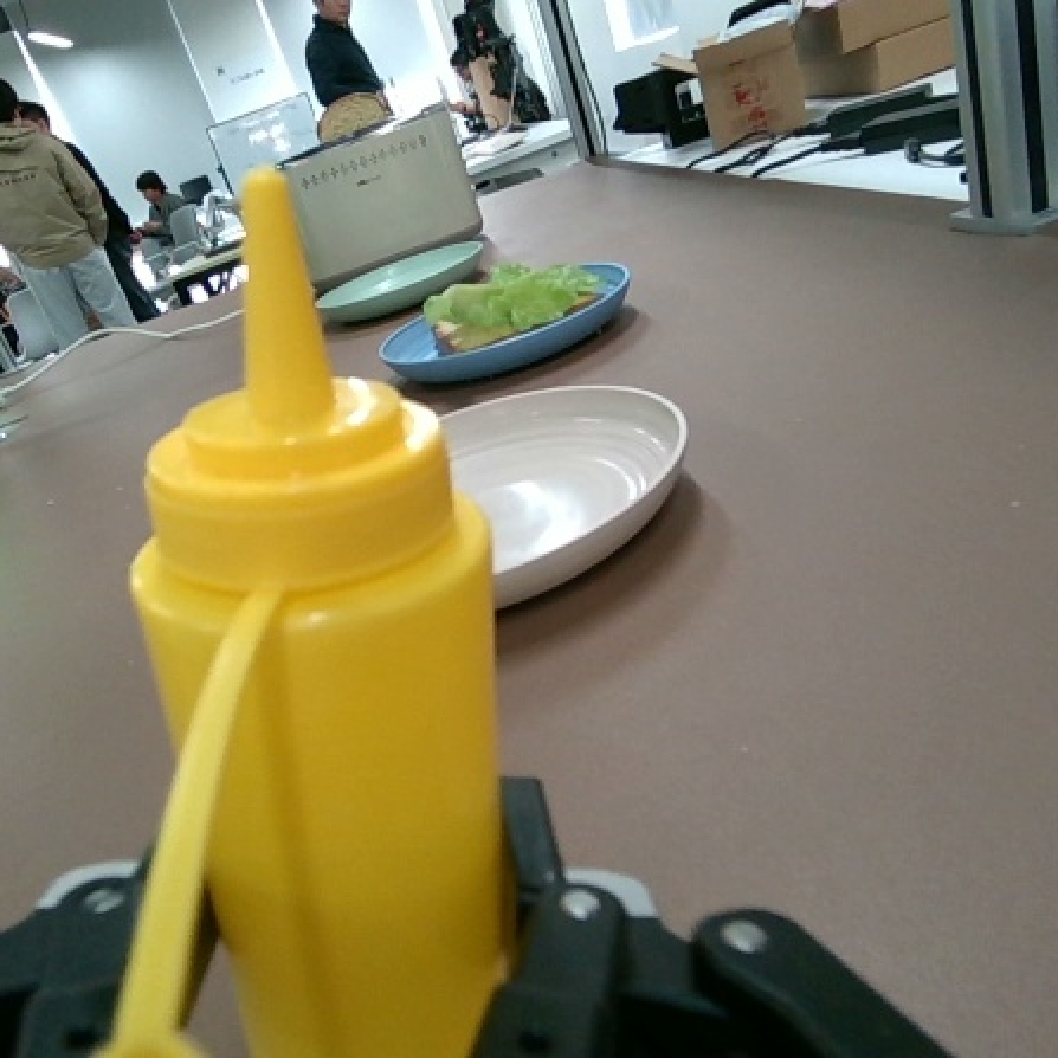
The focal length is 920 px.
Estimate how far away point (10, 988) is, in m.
0.103
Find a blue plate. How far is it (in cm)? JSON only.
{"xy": [576, 325], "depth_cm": 61.8}
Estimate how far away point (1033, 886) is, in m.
0.187
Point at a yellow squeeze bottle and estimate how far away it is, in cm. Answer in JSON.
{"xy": [301, 495], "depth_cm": 9.6}
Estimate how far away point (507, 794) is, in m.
0.149
